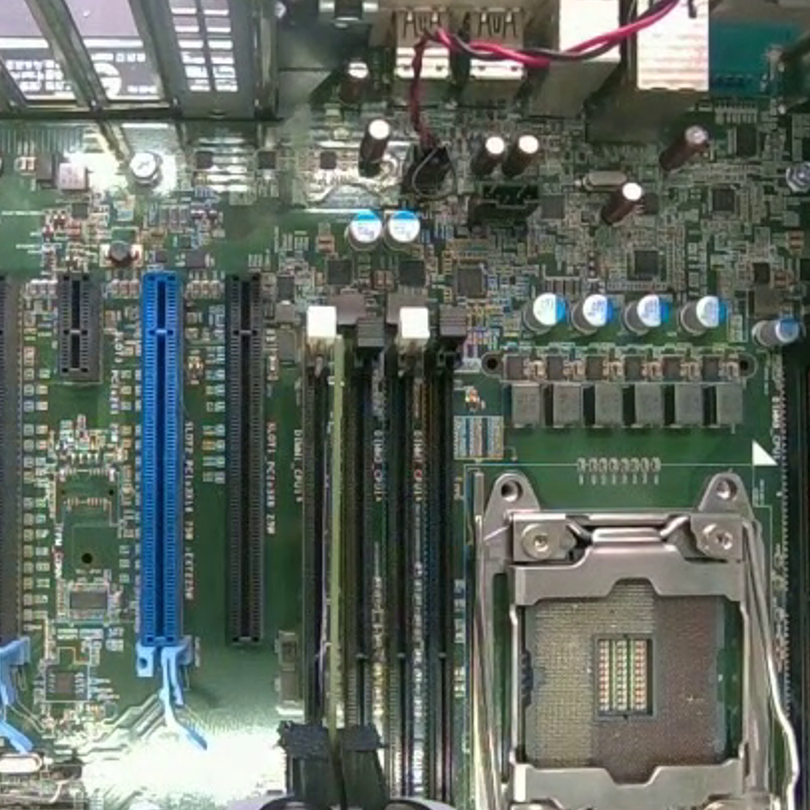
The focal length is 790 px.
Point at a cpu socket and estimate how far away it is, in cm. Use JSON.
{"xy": [633, 723], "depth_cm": 19.7}
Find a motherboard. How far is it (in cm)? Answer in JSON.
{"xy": [211, 438], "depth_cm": 19.9}
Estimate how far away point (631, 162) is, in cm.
20.4
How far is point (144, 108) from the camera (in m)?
0.198
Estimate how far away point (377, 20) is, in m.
0.186
